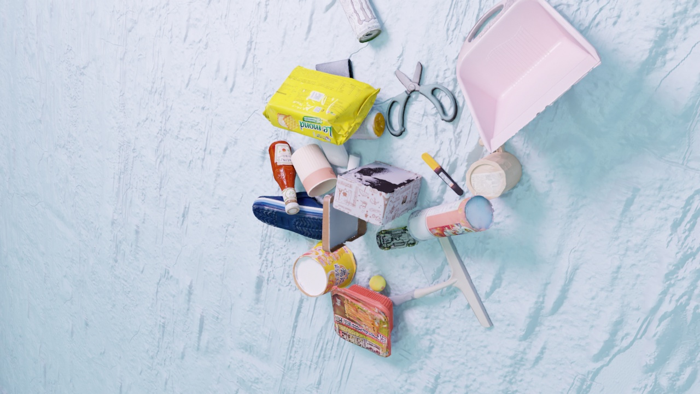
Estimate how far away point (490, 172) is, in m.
0.940
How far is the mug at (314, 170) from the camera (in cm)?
124.1
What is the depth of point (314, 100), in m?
1.087
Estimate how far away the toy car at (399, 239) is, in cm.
117.6
